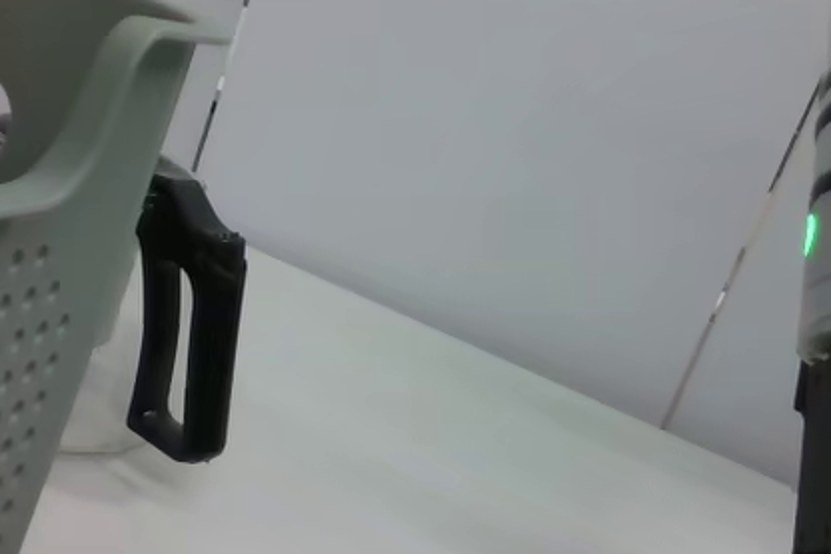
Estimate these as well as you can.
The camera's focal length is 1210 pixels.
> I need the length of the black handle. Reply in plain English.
11.0 centimetres, roughly.
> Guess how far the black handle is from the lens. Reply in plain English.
Roughly 46.2 centimetres from the viewpoint.
